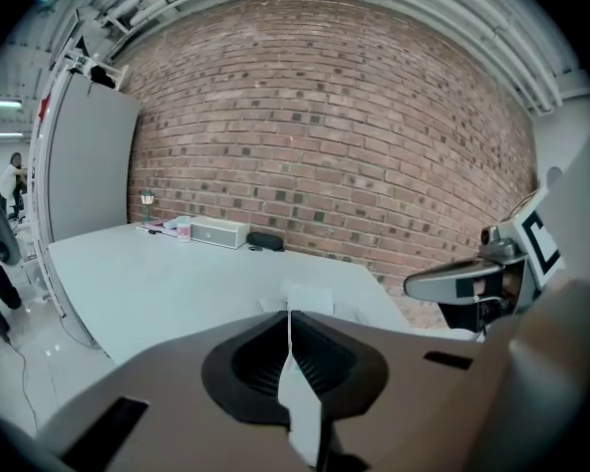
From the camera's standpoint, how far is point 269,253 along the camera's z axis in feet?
1.890

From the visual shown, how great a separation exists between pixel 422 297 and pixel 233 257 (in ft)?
1.606

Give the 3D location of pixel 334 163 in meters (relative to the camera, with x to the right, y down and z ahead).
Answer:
(0.163, -0.299, 0.583)

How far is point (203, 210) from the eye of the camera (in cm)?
65.8

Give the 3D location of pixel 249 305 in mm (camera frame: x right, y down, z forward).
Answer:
(-92, 142, 282)

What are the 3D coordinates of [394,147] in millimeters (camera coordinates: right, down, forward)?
(437, -388, 547)

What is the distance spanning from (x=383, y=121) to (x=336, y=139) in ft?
0.798

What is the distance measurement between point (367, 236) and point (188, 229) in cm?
74.2

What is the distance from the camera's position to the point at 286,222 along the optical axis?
647 mm

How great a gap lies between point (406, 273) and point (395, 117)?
2.466ft

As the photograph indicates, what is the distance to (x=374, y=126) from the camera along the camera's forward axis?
1.752ft

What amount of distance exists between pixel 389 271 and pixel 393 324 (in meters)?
0.453

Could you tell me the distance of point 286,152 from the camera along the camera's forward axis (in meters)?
0.584

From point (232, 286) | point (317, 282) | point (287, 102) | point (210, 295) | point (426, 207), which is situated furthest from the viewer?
point (426, 207)

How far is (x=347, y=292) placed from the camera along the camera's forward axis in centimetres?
40.1

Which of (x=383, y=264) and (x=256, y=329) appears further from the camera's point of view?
(x=383, y=264)

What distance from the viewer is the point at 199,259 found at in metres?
0.412

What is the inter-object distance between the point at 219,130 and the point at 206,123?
0.306 ft

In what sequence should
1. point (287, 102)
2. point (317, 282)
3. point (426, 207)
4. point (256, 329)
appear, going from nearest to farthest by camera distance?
point (256, 329) < point (317, 282) < point (287, 102) < point (426, 207)

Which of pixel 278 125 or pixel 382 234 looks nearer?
pixel 278 125

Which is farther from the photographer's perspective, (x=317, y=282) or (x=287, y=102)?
(x=287, y=102)

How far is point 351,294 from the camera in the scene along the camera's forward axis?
394 mm

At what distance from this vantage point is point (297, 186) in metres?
0.612
